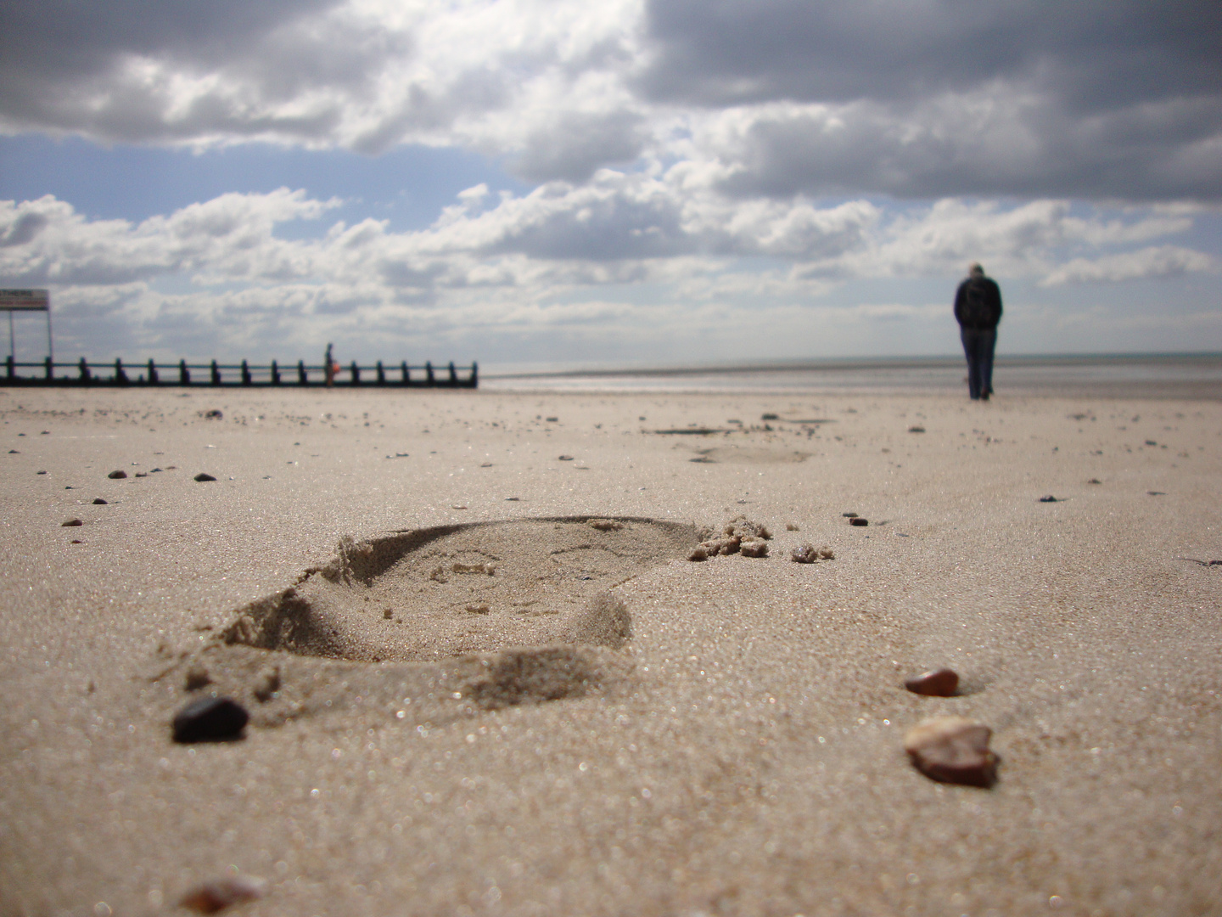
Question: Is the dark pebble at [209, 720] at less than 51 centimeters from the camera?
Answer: Yes.

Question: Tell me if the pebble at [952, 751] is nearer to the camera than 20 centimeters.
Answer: No.

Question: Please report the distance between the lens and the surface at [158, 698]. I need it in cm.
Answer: About 35.1 centimeters.

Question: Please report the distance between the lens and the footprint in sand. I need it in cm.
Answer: About 49.5 centimeters.

